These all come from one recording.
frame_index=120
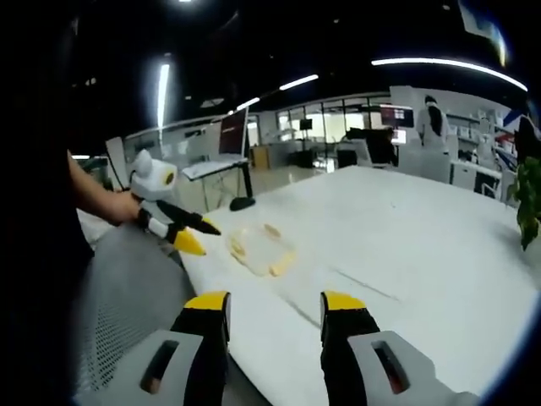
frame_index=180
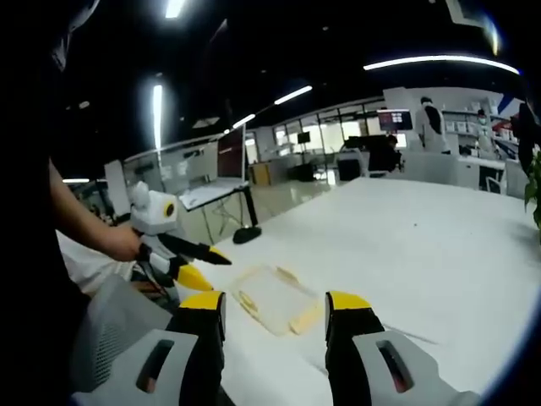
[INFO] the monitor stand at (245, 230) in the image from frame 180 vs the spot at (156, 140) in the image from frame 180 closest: the monitor stand at (245, 230) in the image from frame 180
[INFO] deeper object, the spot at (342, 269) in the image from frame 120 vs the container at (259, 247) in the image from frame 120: the container at (259, 247) in the image from frame 120
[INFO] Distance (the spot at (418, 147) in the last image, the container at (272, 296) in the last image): 4026 millimetres
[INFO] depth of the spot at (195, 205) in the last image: 605 millimetres
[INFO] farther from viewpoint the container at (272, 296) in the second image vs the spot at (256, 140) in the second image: the spot at (256, 140) in the second image
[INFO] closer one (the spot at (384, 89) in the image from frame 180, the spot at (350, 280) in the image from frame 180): the spot at (350, 280) in the image from frame 180
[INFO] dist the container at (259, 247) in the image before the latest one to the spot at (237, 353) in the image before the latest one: 251 millimetres
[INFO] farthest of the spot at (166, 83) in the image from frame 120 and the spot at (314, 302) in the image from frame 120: the spot at (166, 83) in the image from frame 120
